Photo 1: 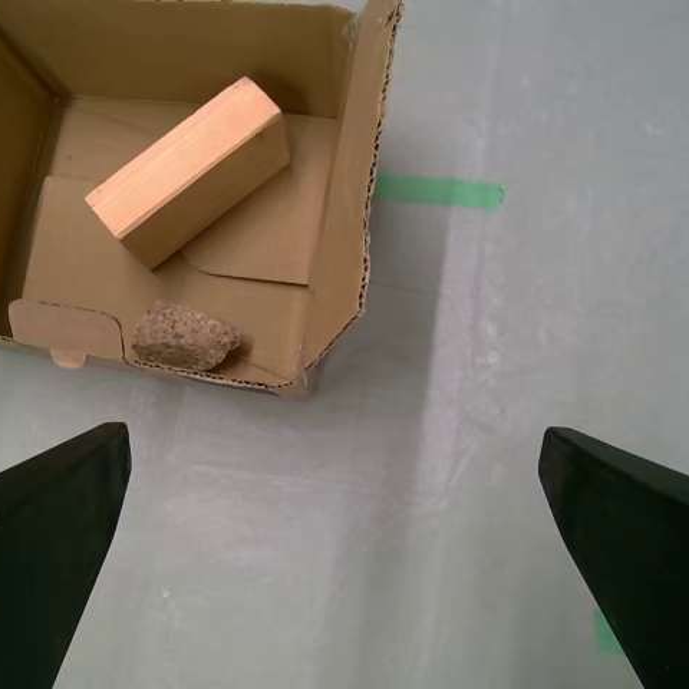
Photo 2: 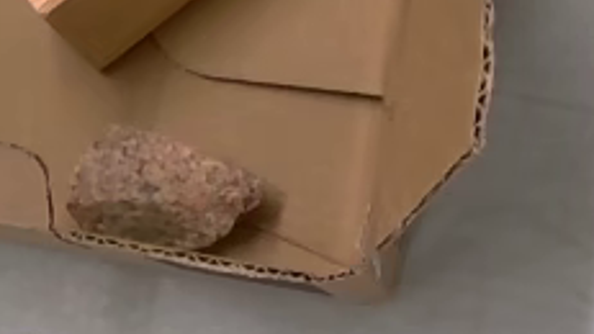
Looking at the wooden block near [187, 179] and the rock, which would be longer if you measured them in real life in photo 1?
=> wooden block
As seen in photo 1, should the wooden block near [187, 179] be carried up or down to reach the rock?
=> down
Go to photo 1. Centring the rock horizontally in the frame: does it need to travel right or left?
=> right
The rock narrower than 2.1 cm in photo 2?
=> Nope
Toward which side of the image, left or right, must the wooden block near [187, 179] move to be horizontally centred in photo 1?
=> right
